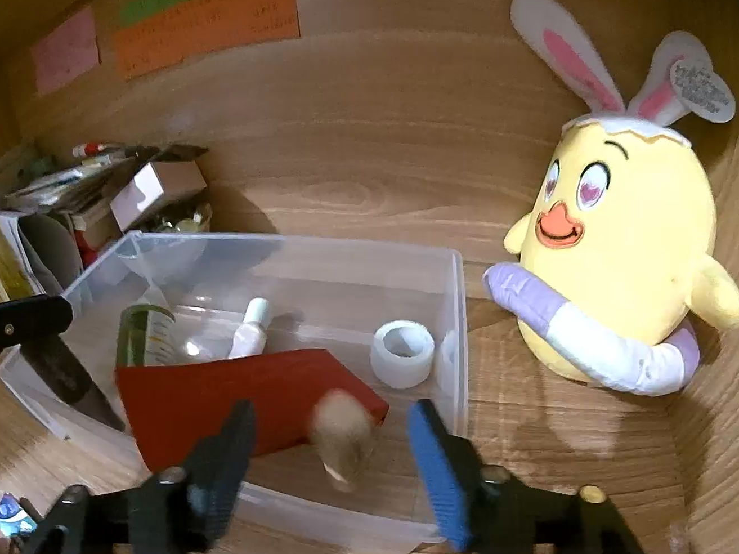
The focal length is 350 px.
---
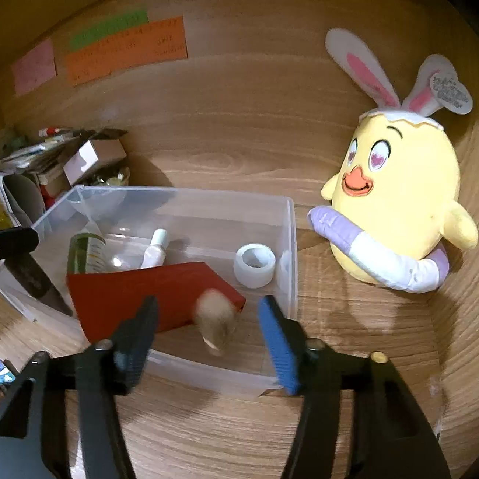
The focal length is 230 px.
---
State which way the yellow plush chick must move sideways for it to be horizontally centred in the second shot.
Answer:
left
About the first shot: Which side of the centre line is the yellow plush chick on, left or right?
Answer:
right
